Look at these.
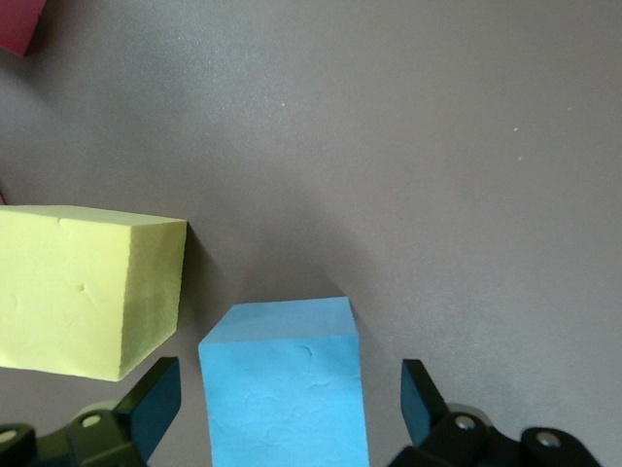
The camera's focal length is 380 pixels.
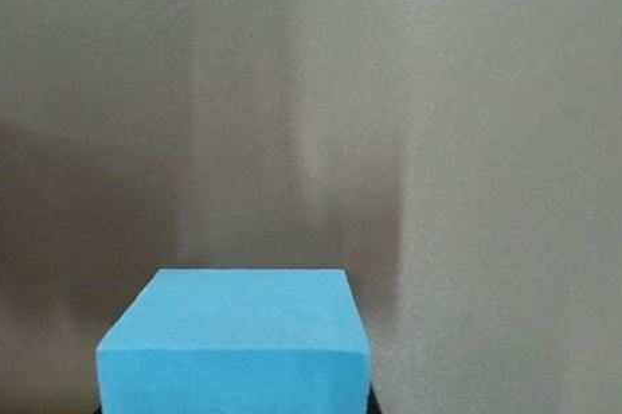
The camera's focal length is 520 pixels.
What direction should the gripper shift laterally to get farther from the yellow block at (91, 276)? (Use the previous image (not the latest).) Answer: right
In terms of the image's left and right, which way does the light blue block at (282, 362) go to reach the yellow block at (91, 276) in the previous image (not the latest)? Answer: left
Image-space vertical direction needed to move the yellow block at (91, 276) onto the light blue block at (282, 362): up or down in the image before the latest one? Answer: down
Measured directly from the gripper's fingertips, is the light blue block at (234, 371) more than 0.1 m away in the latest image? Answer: no
